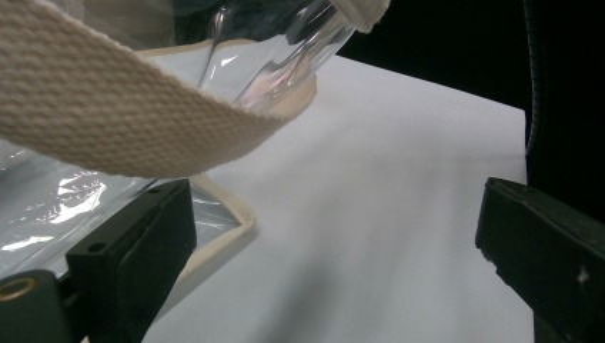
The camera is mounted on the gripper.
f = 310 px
How far away from the viewer does the spot at pixel [407, 132] sit?
36.6 cm

At what distance from the camera does the spot at pixel [174, 206] appear?
8.0 cm

Estimate the distance from the camera to the woven strap at [107, 107].
5.3 cm

Estimate how far from the lens the spot at pixel [367, 286] is.
17.7 cm

Report the point-to-point distance between the woven strap at [107, 107] and the spot at pixel [367, 286].
16.2 cm

Please tell me whether the spot at pixel [413, 277] or the spot at pixel [414, 117] is farther from the camera.
the spot at pixel [414, 117]

From where this photo was taken, how far away is the spot at pixel [370, 115]?
38.8 cm

